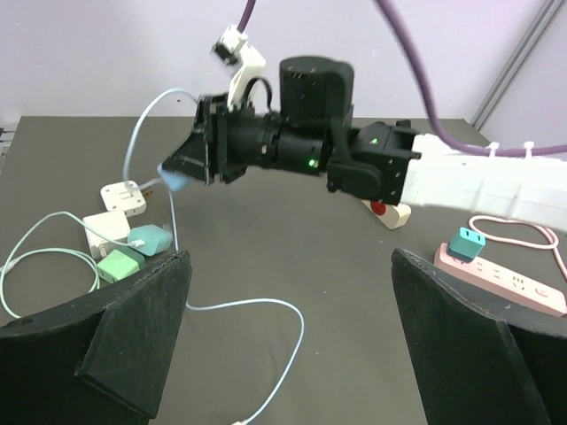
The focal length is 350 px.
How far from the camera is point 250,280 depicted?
489mm

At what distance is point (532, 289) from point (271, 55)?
2.100 feet

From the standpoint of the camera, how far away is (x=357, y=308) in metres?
0.489

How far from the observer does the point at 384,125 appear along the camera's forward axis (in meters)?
0.366

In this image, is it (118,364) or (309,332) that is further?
(309,332)

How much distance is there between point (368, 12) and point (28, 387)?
2.691 feet

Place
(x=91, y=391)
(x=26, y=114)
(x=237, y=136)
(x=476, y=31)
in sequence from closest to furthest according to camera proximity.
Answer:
(x=91, y=391) < (x=237, y=136) < (x=26, y=114) < (x=476, y=31)

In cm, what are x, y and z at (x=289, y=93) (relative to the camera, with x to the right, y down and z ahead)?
(0.1, -11.2, 32.4)

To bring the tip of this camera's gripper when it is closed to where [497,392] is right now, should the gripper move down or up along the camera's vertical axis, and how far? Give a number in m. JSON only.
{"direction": "down", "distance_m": 0.019}

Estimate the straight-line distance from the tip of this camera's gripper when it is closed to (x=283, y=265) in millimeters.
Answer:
374

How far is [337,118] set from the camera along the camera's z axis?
1.083 ft

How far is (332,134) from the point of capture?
33.9 centimetres

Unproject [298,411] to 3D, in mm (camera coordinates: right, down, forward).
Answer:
(11, 220, 381)

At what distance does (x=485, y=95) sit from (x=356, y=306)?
2.717ft

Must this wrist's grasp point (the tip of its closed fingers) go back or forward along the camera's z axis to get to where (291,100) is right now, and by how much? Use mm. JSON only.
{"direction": "forward", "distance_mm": 179}

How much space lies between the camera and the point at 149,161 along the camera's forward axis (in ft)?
2.048

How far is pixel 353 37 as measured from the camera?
742mm

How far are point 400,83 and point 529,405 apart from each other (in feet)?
2.994

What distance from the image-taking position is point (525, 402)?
0.065 m

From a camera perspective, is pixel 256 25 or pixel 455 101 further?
pixel 455 101

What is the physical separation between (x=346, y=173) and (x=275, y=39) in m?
0.486

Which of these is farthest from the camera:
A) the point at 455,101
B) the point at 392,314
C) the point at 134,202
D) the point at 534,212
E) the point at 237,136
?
the point at 455,101

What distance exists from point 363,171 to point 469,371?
25.5 centimetres

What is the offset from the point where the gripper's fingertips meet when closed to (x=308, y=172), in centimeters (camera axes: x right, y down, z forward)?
(2.1, -6.3, 22.2)

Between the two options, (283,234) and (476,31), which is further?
(476,31)

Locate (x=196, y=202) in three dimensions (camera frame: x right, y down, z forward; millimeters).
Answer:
(-153, -18, 575)

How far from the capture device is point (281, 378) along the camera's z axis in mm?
399
